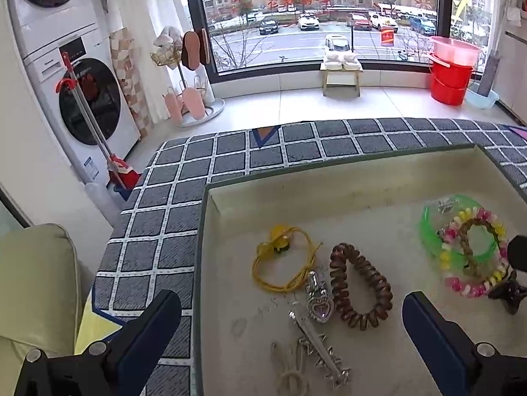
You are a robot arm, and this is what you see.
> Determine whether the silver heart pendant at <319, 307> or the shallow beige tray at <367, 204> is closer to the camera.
The silver heart pendant.
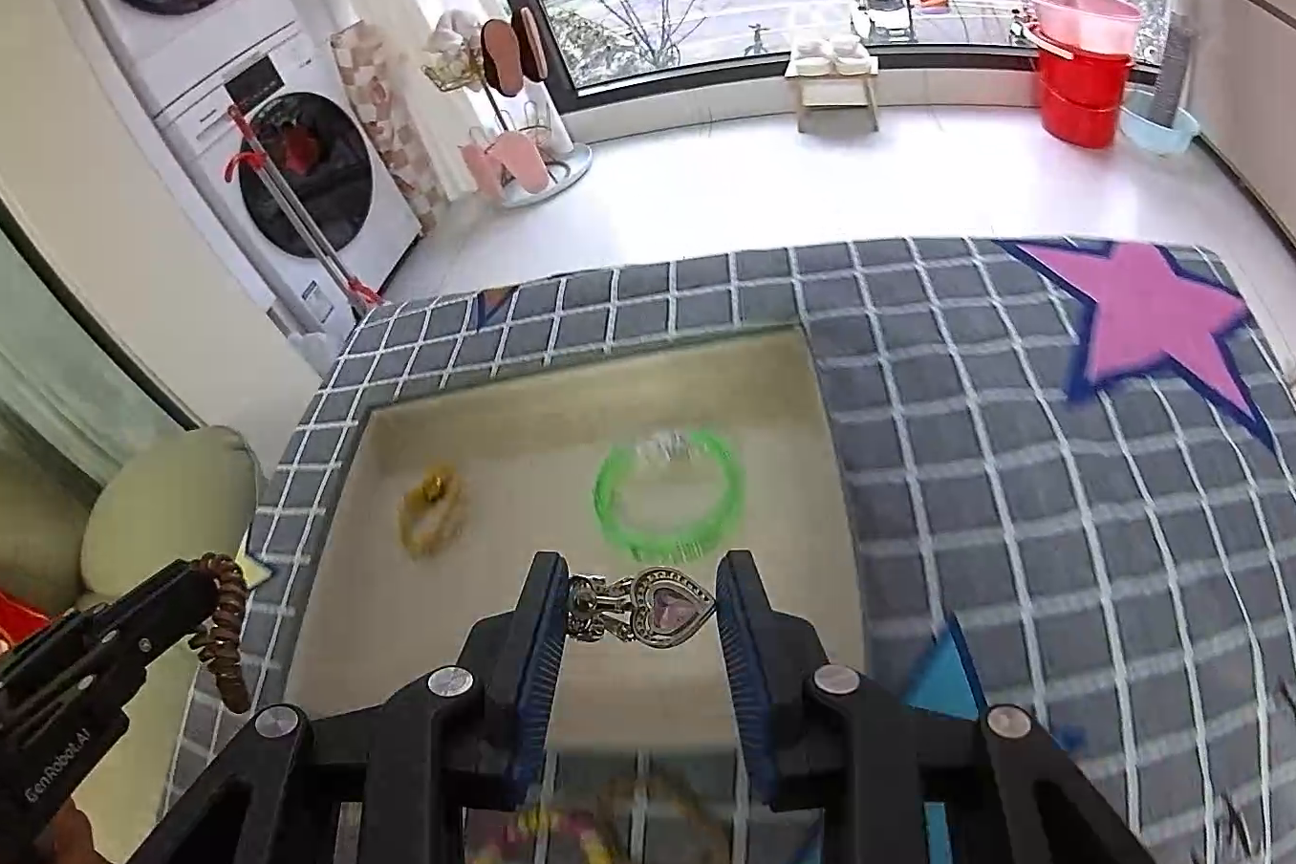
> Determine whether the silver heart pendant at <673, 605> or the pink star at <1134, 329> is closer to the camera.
The silver heart pendant.
